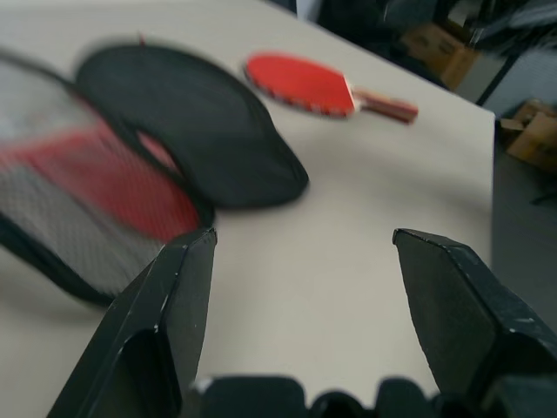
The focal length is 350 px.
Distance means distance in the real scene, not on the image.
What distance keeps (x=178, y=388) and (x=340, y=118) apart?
1.405ft

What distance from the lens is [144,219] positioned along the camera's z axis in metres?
0.226

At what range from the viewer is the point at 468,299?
67mm

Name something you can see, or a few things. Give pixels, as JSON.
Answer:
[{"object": "table tennis paddle", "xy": [309, 84]}]

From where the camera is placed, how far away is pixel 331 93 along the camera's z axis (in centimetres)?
46.9

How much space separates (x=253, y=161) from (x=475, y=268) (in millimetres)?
255

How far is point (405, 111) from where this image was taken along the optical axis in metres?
0.494

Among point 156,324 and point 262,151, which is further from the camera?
point 262,151

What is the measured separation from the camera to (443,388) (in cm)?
7.4

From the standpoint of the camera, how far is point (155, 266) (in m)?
0.072

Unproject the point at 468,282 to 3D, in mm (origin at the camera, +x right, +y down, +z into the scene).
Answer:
(38, 15, 68)

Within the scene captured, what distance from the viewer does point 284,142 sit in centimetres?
35.0

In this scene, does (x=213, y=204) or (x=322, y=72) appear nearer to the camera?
(x=213, y=204)

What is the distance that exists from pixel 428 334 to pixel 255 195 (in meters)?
0.208

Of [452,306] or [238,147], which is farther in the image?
[238,147]

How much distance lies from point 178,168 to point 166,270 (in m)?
0.208

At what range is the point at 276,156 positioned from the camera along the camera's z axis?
0.325 meters

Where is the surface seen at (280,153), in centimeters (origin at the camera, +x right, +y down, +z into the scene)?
(-0.2, -5.6, 33.1)
